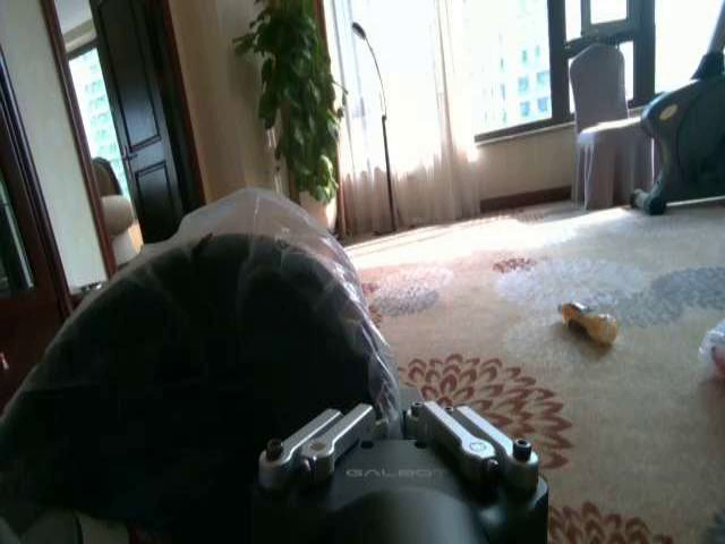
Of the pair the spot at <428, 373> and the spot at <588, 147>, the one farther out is the spot at <588, 147>.
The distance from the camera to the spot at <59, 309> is 6 feet.
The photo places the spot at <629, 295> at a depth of 4 feet.
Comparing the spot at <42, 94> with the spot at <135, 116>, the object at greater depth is the spot at <135, 116>.
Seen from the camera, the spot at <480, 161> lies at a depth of 11 feet.
